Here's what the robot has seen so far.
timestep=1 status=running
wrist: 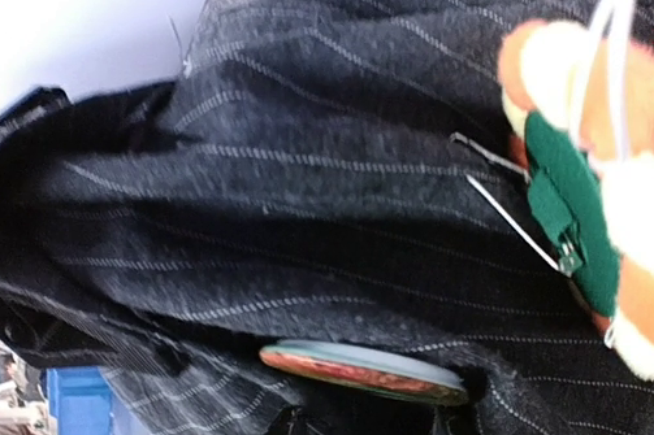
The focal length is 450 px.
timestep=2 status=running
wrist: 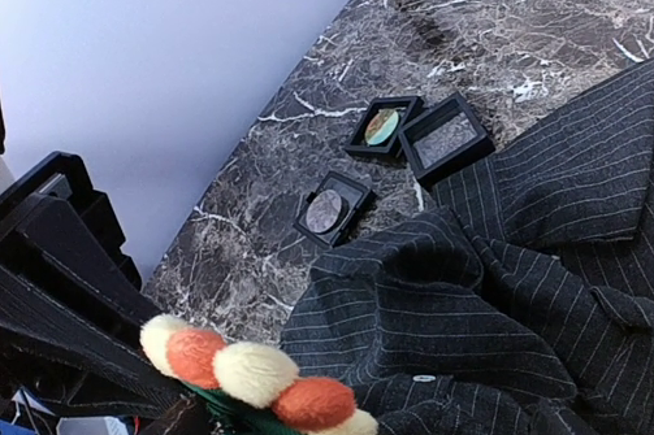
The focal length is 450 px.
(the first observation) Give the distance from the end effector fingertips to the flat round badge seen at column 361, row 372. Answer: About 2.3 cm from the flat round badge seen at column 361, row 372.
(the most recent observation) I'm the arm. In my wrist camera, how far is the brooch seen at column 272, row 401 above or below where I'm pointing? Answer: Go 1.1 cm up.
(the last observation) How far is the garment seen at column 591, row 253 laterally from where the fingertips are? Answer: Something like 13.9 cm to the right.
